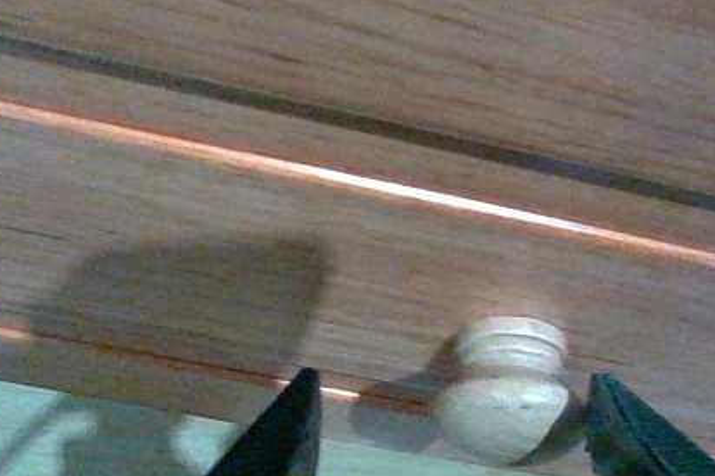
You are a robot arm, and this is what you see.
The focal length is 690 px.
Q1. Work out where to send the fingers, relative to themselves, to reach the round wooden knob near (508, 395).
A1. Head 0.7 cm right, 0.7 cm up and 0.8 cm back.

